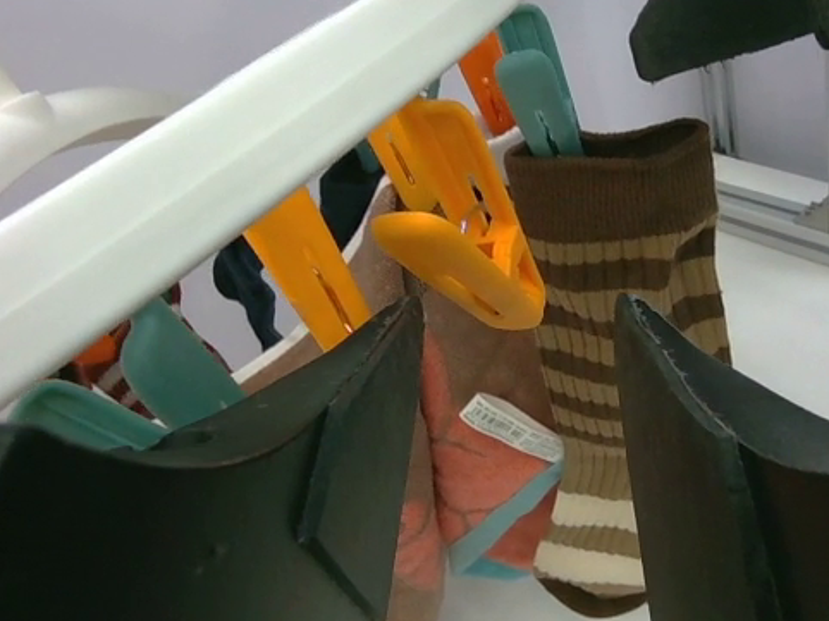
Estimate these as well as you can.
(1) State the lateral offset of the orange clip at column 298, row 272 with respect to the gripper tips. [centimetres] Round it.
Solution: 5 cm left.
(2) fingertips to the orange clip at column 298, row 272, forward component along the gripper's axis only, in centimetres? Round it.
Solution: 2 cm.
